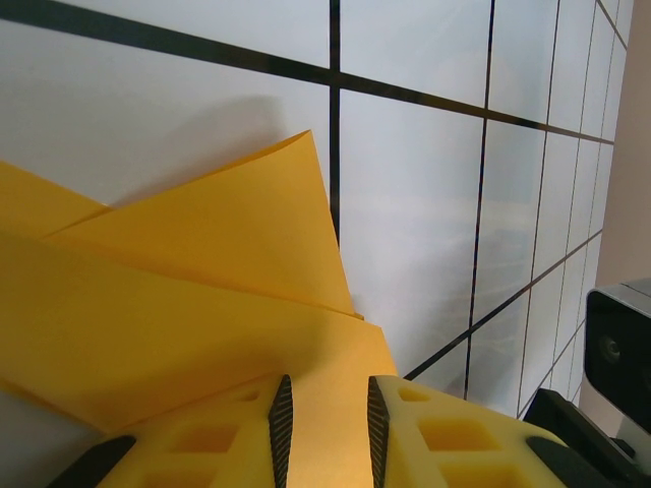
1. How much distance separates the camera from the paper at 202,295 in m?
Around 0.075 metres.
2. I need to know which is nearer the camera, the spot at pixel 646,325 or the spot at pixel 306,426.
The spot at pixel 306,426.
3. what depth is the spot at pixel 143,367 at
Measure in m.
Around 0.069 metres.
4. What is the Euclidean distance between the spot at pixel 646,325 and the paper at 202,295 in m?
Around 0.136 metres.
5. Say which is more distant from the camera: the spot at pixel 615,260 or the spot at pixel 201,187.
The spot at pixel 615,260.
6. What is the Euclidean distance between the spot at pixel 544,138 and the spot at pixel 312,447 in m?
Around 0.230 metres.
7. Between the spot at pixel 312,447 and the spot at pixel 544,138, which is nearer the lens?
The spot at pixel 312,447.
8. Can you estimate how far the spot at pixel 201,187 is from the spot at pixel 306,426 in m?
Around 0.064 metres.
